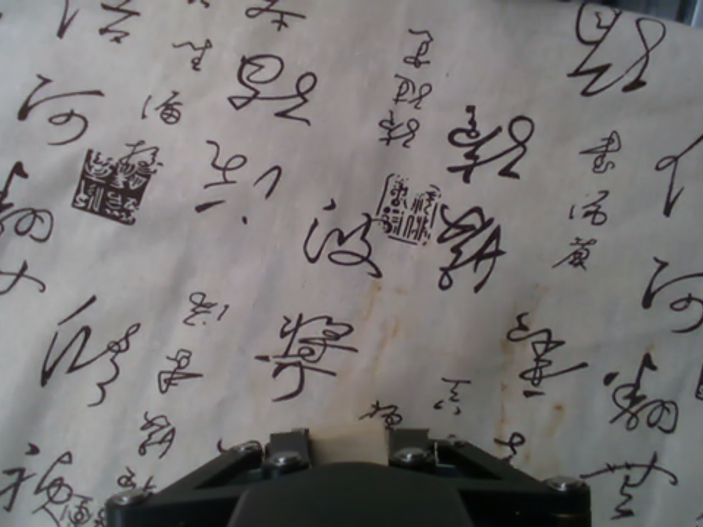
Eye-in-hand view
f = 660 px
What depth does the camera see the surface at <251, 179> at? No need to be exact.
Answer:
Its depth is about 314 millimeters.
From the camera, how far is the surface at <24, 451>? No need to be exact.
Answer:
Looks like 299 millimeters.
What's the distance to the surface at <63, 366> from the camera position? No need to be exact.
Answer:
Looks like 304 millimeters.
